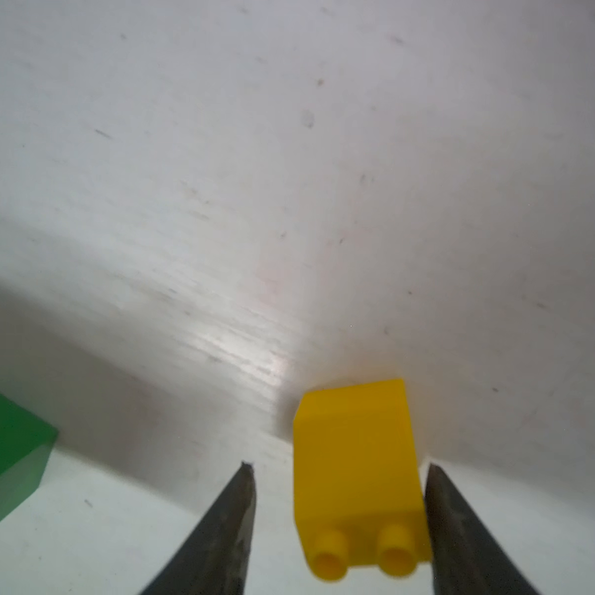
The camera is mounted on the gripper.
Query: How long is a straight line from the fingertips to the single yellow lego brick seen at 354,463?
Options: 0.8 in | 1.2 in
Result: 0.8 in
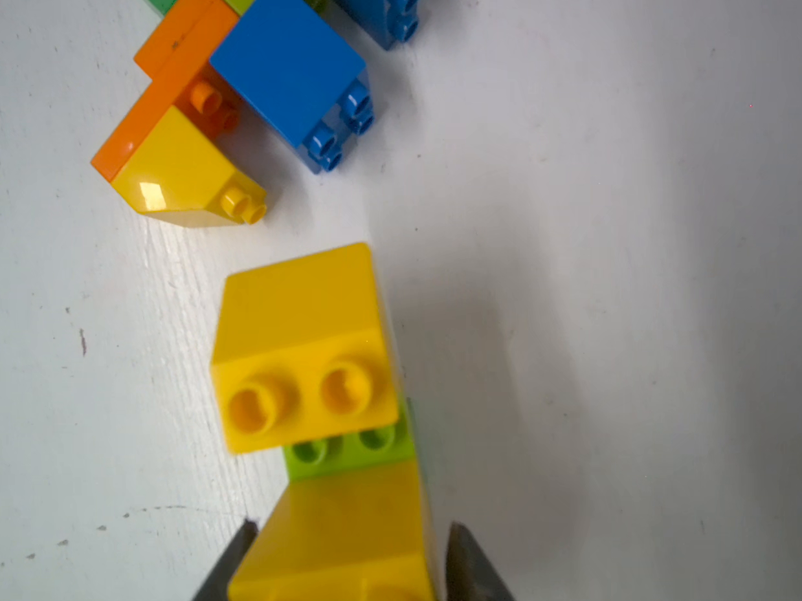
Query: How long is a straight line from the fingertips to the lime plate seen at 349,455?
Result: 0.8 in
